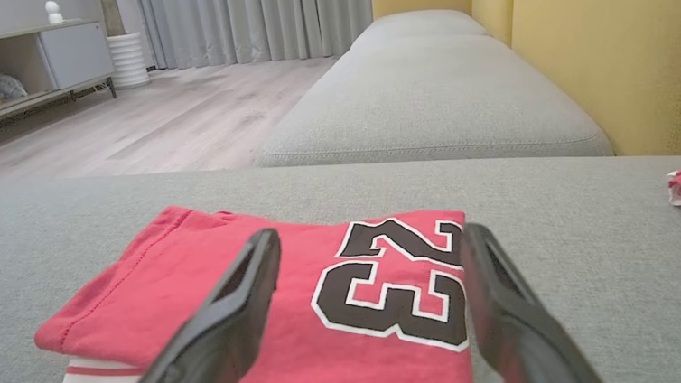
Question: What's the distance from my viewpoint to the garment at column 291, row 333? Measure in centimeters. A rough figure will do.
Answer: 21

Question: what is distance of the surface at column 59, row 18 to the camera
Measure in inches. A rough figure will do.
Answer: 109

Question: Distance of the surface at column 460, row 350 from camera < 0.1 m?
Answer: No

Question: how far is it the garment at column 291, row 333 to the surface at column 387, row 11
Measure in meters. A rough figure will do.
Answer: 2.76

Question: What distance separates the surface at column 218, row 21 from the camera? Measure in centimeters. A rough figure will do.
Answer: 374

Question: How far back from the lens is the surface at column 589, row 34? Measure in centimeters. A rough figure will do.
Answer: 77

